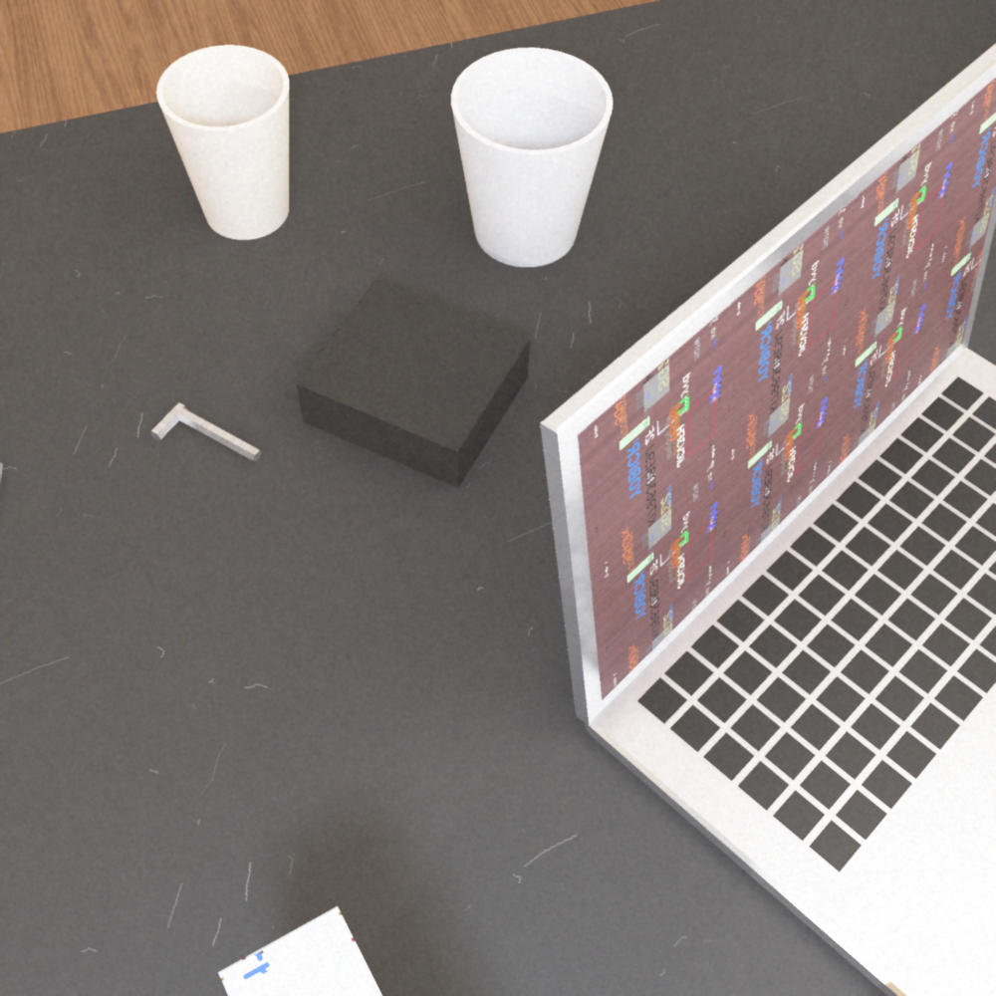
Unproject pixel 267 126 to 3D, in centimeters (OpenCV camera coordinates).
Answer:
(-12.2, -19.7, 67.9)

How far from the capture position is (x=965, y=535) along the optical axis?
0.626 metres

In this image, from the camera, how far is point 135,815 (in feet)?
1.819

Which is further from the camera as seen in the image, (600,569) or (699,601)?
(699,601)

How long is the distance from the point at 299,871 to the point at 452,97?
1.304 feet

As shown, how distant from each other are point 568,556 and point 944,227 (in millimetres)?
254

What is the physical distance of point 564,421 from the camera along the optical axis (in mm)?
430

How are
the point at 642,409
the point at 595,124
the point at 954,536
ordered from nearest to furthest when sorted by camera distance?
1. the point at 642,409
2. the point at 954,536
3. the point at 595,124

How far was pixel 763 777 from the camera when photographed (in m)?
0.555

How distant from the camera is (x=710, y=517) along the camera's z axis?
21.81 inches

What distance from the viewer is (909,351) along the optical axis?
0.633 metres

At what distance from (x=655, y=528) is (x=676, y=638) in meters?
0.093

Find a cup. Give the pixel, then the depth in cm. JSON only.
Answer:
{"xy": [238, 154], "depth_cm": 68.4}

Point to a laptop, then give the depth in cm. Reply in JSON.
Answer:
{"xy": [814, 555], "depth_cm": 61.9}

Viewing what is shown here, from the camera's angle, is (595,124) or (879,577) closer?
(879,577)

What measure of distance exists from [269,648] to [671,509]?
20.5 cm

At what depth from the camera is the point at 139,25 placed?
2.085 metres

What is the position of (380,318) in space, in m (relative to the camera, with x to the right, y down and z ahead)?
(-0.061, -0.094, 0.671)

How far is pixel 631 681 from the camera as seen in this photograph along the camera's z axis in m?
0.581
